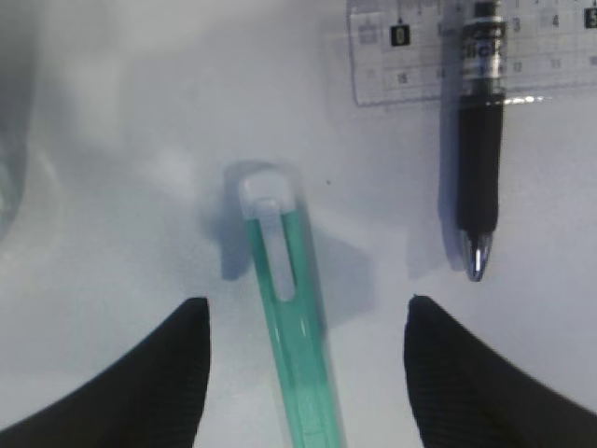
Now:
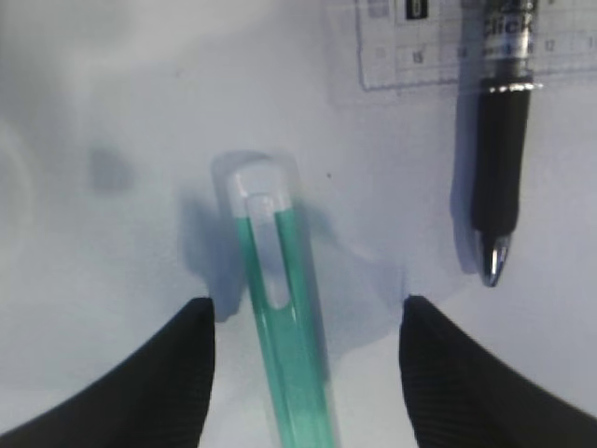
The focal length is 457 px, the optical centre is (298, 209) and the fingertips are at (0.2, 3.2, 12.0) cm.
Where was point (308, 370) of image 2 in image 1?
[313, 357]
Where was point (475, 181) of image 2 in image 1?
[458, 186]
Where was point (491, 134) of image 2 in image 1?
[470, 144]
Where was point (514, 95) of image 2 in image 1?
[489, 110]
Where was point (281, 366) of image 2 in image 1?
[288, 354]
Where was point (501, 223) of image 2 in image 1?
[483, 224]
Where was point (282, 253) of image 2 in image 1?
[287, 251]
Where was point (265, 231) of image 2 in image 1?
[272, 231]
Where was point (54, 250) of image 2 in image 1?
[81, 248]
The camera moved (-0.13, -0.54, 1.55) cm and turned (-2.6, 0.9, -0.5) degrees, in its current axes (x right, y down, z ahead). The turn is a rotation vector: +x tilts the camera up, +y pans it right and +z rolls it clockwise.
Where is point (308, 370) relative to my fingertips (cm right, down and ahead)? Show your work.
Same point in image 1: (313, 357)
Lens distortion: small
With the camera's turn undone = (313, 357) rotated by (2.6, -0.9, 0.5) degrees = (304, 334)
Disparity in y = 334 - 370 = -36 px
Pixels from centre = 334 - 209 = 125 px
Depth = (focal length * move down - pixels from centre * move ahead) / disparity = (457 * (-0.54) - 125 * 1.55) / (-36) = (-246.78 - 193.75) / (-36) = -440.53 / (-36) = 12.2 cm
Right of the camera = (x - centre x) * depth / focal length = (308 - 298) * 12.2 / 457 = 0.3 cm
Down from the camera = (y - centre y) * depth / focal length = (370 - 209) * 12.2 / 457 = 4.3 cm
From the fingertips = (right, down, depth) - fingertips = (0.3, 4.3, 12.2) - (0.2, 3.2, 12.0) = (0.1, 1.1, 0.2) cm
If I closed now, would that point be between the fingertips? maybe
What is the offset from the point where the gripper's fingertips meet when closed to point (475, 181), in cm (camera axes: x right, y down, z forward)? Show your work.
Same point in image 1: (458, 186)
Lens distortion: small
With the camera's turn undone = (458, 186) rotated by (2.6, -0.9, 0.5) degrees = (451, 167)
Disparity in x = 451 - 475 = -24 px
Pixels from centre = 451 - 298 = 153 px
Depth = (focal length * move right - pixels from centre * move ahead) / disparity = (457 * (-0.13) - 153 * 1.55) / (-24) = (-59.41 - 237.15) / (-24) = -296.56 / (-24) = 12.4 cm
Right of the camera = (x - centre x) * depth / focal length = (475 - 298) * 12.4 / 457 = 4.8 cm
Down from the camera = (y - centre y) * depth / focal length = (181 - 209) * 12.4 / 457 = -0.8 cm
From the fingertips = (right, down, depth) - fingertips = (4.8, -0.8, 12.4) - (0.2, 3.2, 12.0) = (4.6, -4.0, 0.4) cm
If I closed now, would that point be between the fingertips? no
